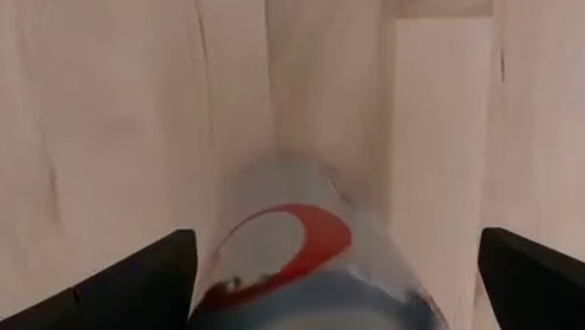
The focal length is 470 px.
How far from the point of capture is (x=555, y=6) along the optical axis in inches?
7.37

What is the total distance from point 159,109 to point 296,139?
0.188 ft

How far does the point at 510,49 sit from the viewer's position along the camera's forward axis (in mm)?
191

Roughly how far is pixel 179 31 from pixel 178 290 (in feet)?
0.397

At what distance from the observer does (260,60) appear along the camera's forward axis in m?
0.187

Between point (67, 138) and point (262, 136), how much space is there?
0.260 ft

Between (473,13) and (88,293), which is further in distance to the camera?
(473,13)

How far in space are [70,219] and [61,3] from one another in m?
0.087

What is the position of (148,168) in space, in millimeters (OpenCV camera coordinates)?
(-60, 1, 196)

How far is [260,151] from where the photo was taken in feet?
0.643

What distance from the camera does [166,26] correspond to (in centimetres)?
18.3

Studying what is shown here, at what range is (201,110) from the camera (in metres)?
0.191

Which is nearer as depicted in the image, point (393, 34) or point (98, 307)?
point (98, 307)

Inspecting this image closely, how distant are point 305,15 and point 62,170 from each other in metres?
0.118

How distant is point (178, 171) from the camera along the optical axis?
0.645ft

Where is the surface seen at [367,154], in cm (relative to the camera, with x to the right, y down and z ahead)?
(3.2, -0.5, 19.9)

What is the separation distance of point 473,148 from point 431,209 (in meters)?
0.032

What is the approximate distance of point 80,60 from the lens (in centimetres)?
18.4

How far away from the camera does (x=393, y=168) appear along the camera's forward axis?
201 mm

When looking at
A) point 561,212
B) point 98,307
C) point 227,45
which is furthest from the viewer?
point 561,212

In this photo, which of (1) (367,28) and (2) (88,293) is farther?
(1) (367,28)

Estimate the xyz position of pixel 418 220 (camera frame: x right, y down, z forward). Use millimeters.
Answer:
(56, 25, 207)

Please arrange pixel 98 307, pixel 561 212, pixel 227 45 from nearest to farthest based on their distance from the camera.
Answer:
pixel 98 307
pixel 227 45
pixel 561 212
